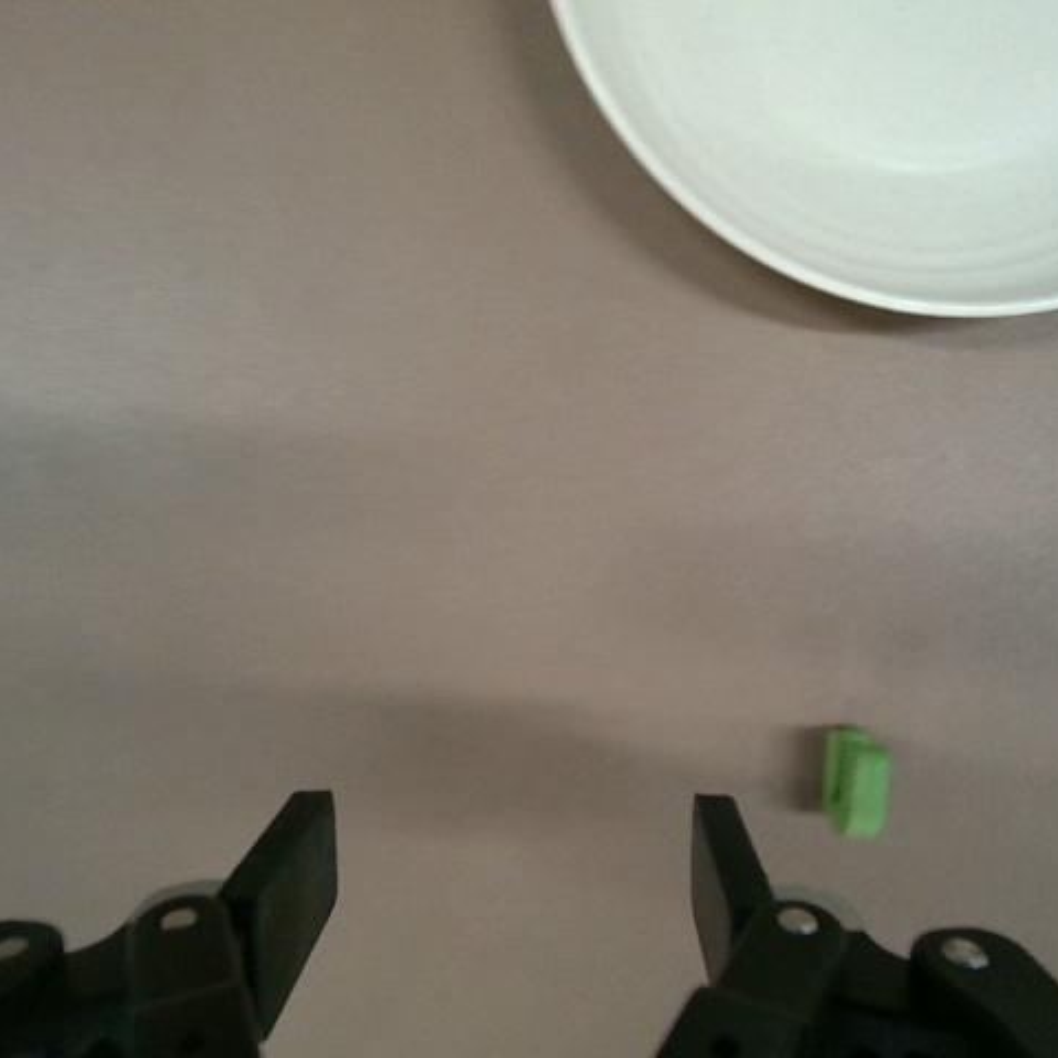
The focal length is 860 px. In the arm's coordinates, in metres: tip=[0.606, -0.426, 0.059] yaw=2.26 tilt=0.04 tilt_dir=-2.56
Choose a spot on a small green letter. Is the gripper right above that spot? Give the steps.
Small green letter: pixel (858, 779)
Where the gripper would land: (525, 763)
Offset right in the image ≈ 0.082 m
Offset up in the image ≈ 0.000 m
Image right, in the arm's axes = (cos(yaw), sin(yaw)) = (cos(2.26), sin(2.26)) = (-0.636, 0.772)
Image up, in the arm's axes = (-sin(yaw), cos(yaw)) = (-0.772, -0.636)
Move = offset right · image right + offset up · image up = 0.082 · (-0.636, 0.772) + 0.000 · (-0.772, -0.636) = (-0.052, 0.063) m
New position = tip + move = (0.606, -0.426) + (-0.052, 0.063) = (0.554, -0.363) m
Distance to move = √((-0.052)² + 0.063²) = 0.082 m
Lined up (within 0.02 m)? 0.082 ≥ 0.02, so no
